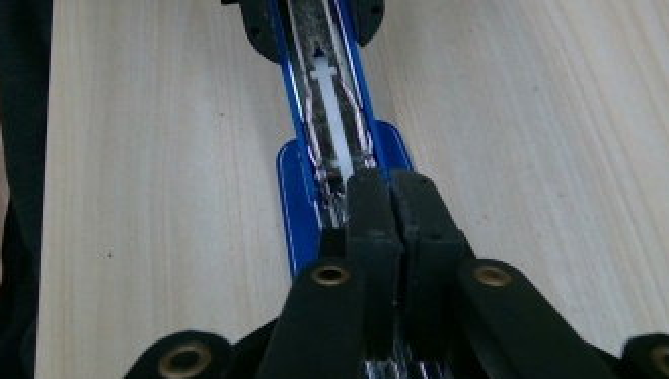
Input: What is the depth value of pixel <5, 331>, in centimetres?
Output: 20.9 cm or so.
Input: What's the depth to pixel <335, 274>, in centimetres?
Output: The depth is 7.0 cm.
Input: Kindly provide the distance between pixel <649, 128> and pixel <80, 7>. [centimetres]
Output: Just about 25.4 cm.
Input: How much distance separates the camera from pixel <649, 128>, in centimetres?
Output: Maybe 16.8 cm.
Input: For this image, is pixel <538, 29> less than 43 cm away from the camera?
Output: Yep
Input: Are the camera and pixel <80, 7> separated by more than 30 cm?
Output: Nope
